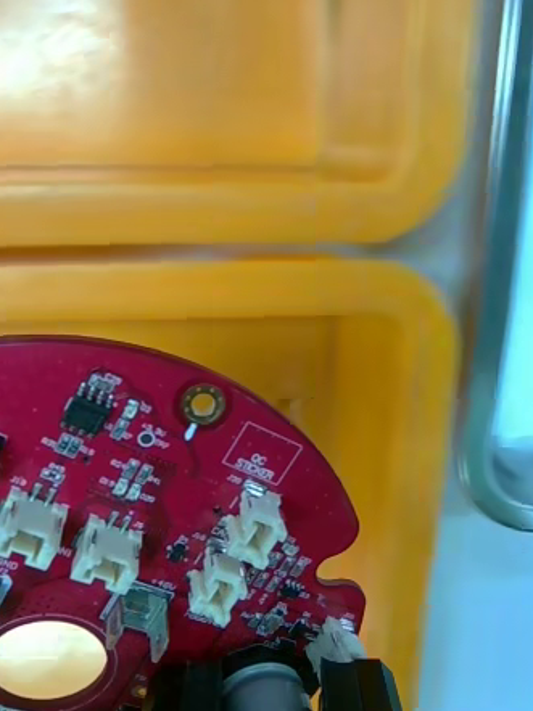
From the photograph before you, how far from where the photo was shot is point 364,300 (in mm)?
170

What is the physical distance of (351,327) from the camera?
8.72 inches

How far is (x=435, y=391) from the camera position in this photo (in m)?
0.18

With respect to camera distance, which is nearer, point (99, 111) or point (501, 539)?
point (99, 111)

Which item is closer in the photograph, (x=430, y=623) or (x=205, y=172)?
(x=205, y=172)

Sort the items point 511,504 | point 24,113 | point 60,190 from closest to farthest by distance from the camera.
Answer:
point 60,190
point 24,113
point 511,504

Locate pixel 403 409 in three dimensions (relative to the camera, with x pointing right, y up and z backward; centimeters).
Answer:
(3.9, -1.5, -18.0)

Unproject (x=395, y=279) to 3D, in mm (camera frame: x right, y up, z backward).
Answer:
(34, 20, -169)

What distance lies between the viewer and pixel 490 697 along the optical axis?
305 millimetres

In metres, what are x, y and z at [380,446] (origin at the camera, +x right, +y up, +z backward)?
(0.035, -0.028, -0.192)

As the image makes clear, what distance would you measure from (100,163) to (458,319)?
14.1 centimetres

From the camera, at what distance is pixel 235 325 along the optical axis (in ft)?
0.77

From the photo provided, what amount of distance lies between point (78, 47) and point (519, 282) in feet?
0.57

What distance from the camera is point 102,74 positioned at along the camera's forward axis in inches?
8.13

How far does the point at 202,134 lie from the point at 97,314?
3.33 inches

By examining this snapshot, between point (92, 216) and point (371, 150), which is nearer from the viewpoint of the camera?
point (92, 216)

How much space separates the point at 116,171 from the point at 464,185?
0.400 feet

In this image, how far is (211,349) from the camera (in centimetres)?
23.5

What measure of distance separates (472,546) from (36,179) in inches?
9.03

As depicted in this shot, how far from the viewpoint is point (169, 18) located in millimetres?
204

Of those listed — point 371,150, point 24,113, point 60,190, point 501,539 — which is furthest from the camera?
point 501,539

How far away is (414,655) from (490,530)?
0.289 feet

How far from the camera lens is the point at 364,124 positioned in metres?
0.19
